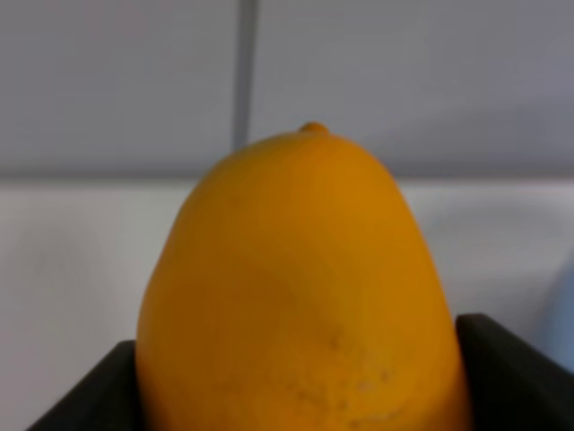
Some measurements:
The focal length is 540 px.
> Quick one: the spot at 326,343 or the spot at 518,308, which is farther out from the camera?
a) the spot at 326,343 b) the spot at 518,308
b
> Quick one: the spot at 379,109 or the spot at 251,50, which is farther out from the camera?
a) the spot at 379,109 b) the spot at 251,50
a
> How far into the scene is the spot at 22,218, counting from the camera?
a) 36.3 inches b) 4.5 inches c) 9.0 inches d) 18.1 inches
c
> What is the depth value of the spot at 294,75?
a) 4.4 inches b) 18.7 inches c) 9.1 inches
c
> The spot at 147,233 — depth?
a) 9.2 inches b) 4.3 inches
a
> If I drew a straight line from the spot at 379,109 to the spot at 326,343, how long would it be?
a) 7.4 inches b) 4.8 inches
a
